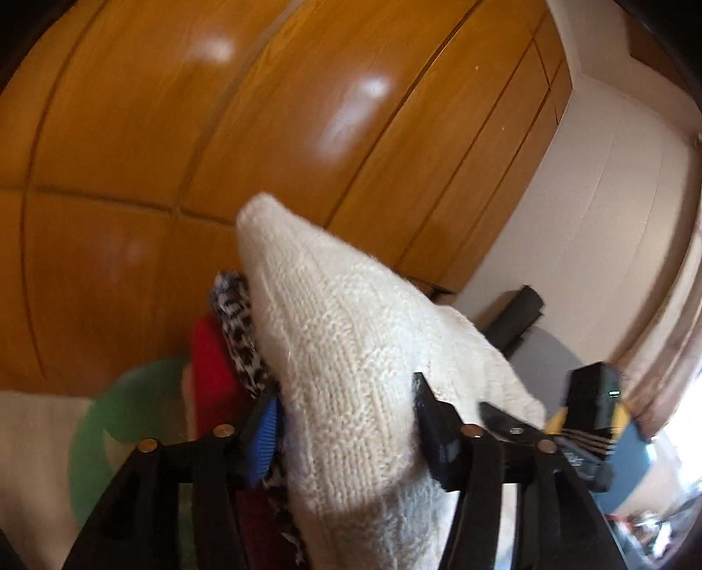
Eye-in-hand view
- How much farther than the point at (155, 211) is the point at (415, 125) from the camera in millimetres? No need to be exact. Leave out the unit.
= 208
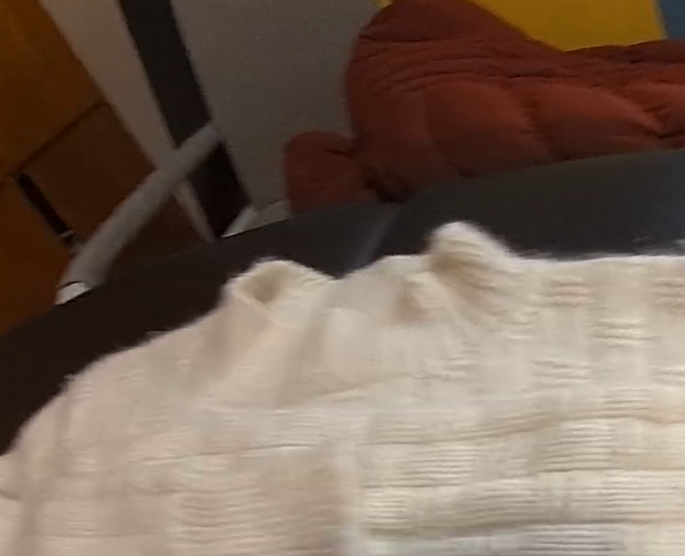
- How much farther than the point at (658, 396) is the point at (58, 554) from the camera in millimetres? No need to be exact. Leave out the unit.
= 64
